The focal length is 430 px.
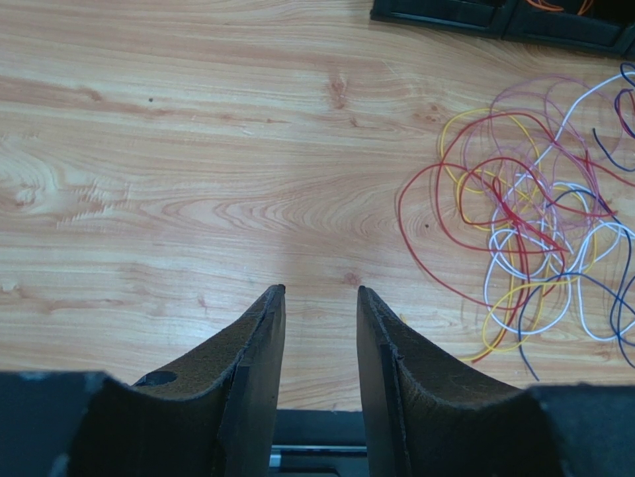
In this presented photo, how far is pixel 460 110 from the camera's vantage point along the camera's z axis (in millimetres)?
405

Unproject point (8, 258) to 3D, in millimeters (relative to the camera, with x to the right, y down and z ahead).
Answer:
(-254, 16, 352)

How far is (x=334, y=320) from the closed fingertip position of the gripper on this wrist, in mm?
237

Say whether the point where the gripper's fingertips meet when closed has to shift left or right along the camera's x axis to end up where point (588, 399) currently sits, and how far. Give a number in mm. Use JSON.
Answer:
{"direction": "right", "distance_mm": 19}

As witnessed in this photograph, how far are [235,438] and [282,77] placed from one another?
36.9 centimetres

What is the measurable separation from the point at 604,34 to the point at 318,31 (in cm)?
26.3

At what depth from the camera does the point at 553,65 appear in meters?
0.419

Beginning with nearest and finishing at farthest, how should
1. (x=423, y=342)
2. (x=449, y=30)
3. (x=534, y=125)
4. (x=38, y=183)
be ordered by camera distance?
(x=423, y=342), (x=38, y=183), (x=449, y=30), (x=534, y=125)

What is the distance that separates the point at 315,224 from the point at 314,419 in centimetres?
17.1

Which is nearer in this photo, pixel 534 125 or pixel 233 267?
pixel 233 267

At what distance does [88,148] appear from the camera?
0.364 m

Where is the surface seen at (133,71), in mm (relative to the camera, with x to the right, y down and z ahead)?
(-159, -144, 372)

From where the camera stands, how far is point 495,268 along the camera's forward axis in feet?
1.311

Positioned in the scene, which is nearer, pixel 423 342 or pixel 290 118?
pixel 423 342

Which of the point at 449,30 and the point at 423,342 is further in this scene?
the point at 449,30

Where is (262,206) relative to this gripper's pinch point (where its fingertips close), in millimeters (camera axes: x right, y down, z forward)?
(-50, -48, 229)

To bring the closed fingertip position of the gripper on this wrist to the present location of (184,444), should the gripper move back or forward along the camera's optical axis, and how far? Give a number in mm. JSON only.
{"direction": "back", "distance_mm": 99}

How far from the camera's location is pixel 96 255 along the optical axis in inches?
14.18

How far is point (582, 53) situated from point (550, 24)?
7.4 centimetres

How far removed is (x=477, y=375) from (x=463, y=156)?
14.14 inches

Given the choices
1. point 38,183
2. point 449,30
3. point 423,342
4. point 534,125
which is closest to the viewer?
point 423,342

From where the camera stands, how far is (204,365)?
79 mm

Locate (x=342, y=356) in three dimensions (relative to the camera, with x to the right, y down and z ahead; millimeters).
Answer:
(22, 104, 379)

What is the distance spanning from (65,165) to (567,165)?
45.9 centimetres

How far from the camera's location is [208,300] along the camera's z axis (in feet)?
1.209

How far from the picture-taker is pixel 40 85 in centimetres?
36.3

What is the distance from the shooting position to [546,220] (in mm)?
407
